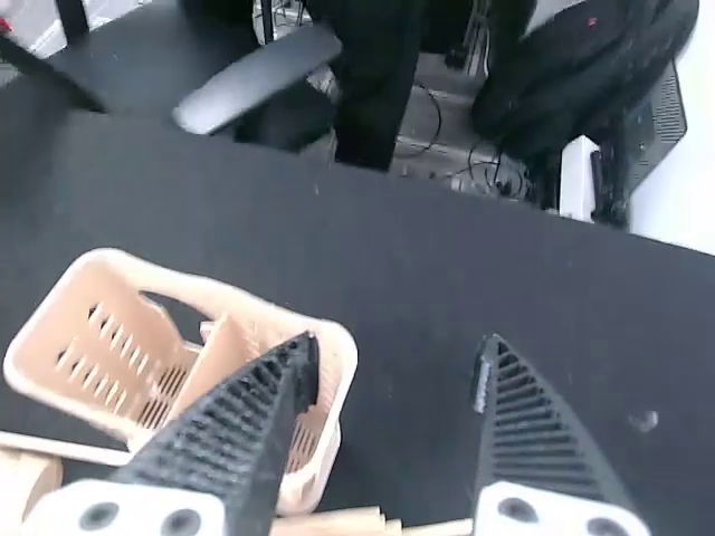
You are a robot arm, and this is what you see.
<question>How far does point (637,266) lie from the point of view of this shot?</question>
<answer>43.2 cm.</answer>
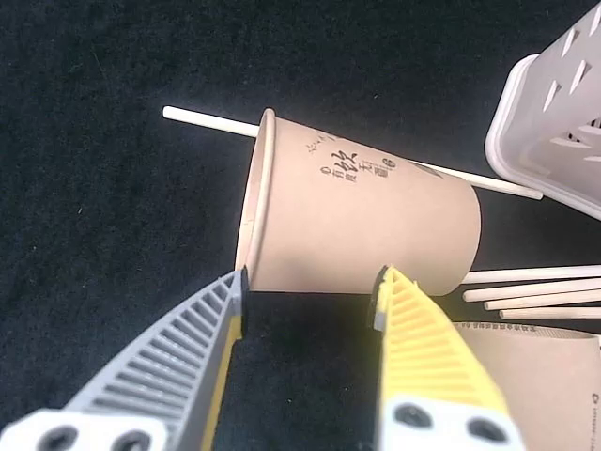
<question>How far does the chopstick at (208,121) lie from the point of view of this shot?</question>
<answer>22.1 cm.</answer>
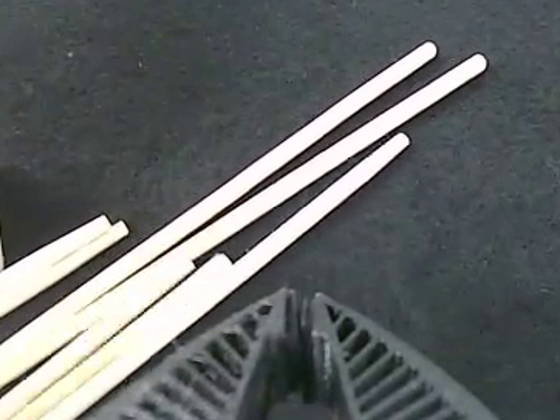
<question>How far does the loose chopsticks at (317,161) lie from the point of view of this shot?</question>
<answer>21.5 cm.</answer>
